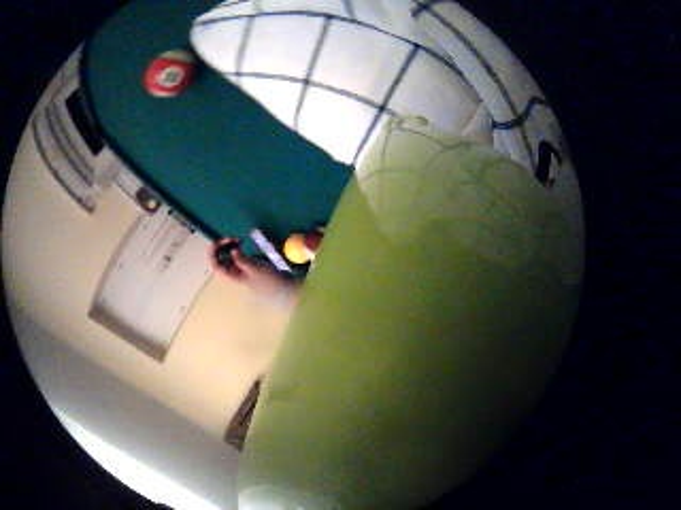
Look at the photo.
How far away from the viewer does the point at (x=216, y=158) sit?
approx. 0.22 m
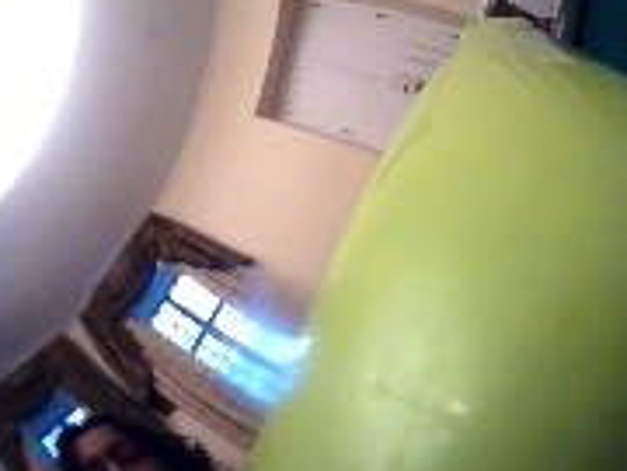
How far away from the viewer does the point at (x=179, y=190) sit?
approx. 3.11 m
